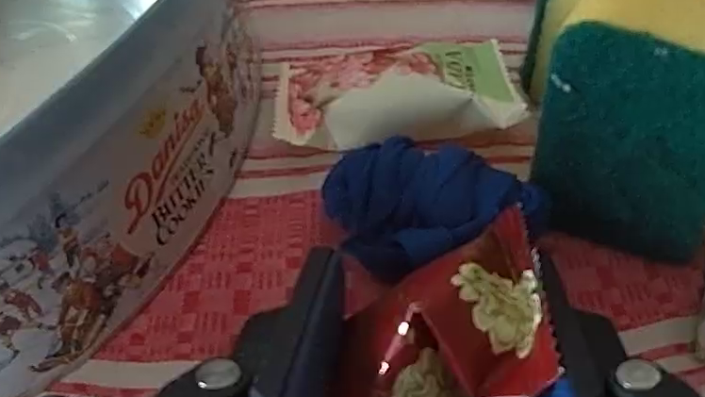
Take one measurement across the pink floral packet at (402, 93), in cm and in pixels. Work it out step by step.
Physical size ≈ 7.8 cm
Opposite edges: (274, 108), (513, 81)
Size in pixels = sqrt((513 - 274)^2 + (108 - 81)^2) = 241 px
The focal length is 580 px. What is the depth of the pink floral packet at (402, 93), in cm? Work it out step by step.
Distance from the camera = focal length * physical size / size in pixels = 580 * 7.8 / 241 = 18.8 cm
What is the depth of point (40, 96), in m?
0.19
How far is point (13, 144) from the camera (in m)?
0.09
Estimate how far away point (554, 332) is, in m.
0.09
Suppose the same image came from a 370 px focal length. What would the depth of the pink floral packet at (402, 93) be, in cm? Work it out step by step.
Distance from the camera = focal length * physical size / size in pixels = 370 * 7.8 / 241 = 12.0 cm
